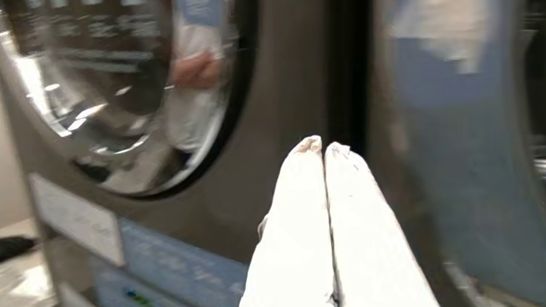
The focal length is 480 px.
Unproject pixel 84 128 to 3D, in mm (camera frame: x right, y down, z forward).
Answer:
(-257, -34, 669)

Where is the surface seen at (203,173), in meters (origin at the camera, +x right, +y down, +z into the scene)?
(-0.079, 0.023, 0.548)

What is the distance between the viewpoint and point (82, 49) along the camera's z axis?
641mm

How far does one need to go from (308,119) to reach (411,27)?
5.01 inches

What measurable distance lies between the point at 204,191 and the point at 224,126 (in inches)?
3.88

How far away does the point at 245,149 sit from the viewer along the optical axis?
50.7 cm

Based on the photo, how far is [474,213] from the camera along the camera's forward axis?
0.373 metres

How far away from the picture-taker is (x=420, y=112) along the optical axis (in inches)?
14.98

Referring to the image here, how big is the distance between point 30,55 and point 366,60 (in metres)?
0.539

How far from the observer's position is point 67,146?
696 millimetres

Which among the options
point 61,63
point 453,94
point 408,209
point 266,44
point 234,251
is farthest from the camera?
point 61,63

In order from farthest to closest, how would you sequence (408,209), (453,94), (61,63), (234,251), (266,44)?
(61,63) → (234,251) → (266,44) → (408,209) → (453,94)

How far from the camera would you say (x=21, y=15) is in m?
0.707

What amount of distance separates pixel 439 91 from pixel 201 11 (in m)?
0.236

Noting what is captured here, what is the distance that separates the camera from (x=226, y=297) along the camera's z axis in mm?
600

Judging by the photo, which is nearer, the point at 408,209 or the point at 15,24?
the point at 408,209

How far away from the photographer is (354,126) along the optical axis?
42.2cm

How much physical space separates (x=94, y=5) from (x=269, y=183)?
0.310 meters

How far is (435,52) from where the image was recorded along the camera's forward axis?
0.359 metres

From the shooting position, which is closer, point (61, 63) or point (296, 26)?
point (296, 26)

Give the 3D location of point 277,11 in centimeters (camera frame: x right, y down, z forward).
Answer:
(0.3, -12.5, 44.1)

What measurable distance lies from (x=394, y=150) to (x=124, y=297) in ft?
1.750

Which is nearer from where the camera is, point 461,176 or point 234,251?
point 461,176
